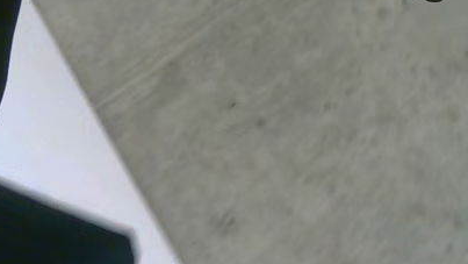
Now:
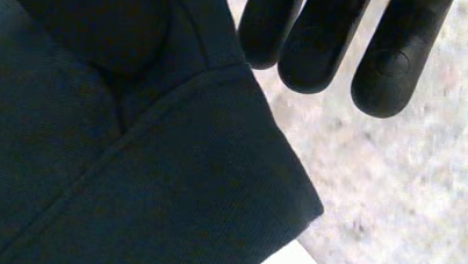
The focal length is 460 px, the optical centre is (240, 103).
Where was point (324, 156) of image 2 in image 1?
[209, 137]
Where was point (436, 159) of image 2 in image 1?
[324, 161]
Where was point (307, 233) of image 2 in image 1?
[171, 219]
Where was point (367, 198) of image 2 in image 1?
[245, 190]
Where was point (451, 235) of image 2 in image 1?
[323, 242]
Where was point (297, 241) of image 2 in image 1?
[158, 226]
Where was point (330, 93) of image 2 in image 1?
[230, 70]
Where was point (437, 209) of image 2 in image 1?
[315, 213]
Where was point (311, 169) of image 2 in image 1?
[191, 148]
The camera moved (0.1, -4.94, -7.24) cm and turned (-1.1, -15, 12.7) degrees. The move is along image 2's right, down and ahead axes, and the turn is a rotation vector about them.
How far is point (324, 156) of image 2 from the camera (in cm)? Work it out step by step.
Same point in image 1: (209, 137)
Lens distortion: small
Without the rotation = (209, 137) rotated by (1.1, 15, -12.7) degrees = (337, 121)
Disparity in y = 121 − 156 = -35 px
Pixels from centre = 121 − 103 = 18 px
Depth = (focal length × move down − pixels from centre × move ahead) ÷ disparity = (460 × (-4.94) − 18 × (-7.24)) ÷ (-35) = (-2272.4 − (-130.32)) ÷ (-35) = -2142.08 ÷ (-35) = 61.2 cm
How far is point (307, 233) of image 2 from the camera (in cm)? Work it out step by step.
Same point in image 1: (171, 219)
Lens distortion: small
Without the rotation = (171, 219) rotated by (1.1, 15, -12.7) degrees = (317, 209)
Disparity in y = 209 − 233 = -24 px
Pixels from centre = 209 − 103 = 106 px
Depth = (focal length × move down − pixels from centre × move ahead) ÷ disparity = (460 × (-4.94) − 106 × (-7.24)) ÷ (-24) = (-2272.4 − (-767.44)) ÷ (-24) = -1504.96 ÷ (-24) = 62.7 cm
